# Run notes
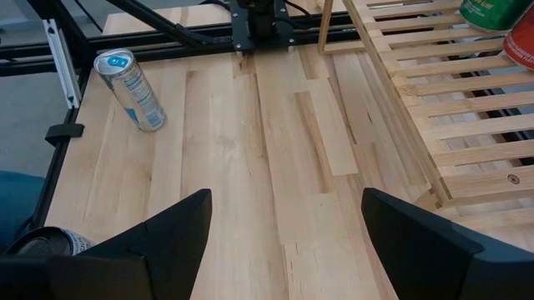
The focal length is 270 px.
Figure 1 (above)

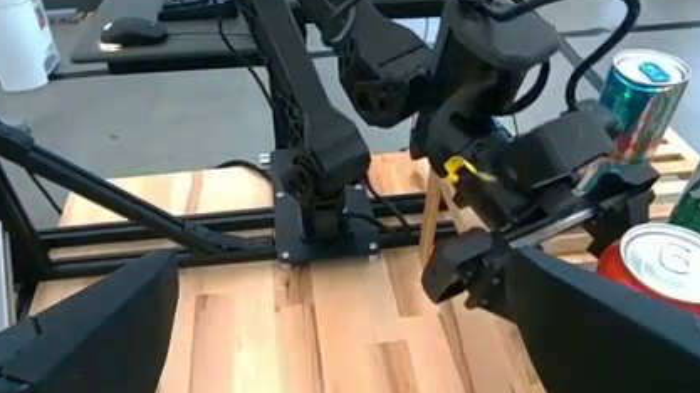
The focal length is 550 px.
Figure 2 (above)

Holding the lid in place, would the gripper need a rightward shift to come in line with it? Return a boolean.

true

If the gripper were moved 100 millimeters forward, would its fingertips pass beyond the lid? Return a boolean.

false

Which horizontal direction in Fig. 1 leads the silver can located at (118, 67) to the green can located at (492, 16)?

right

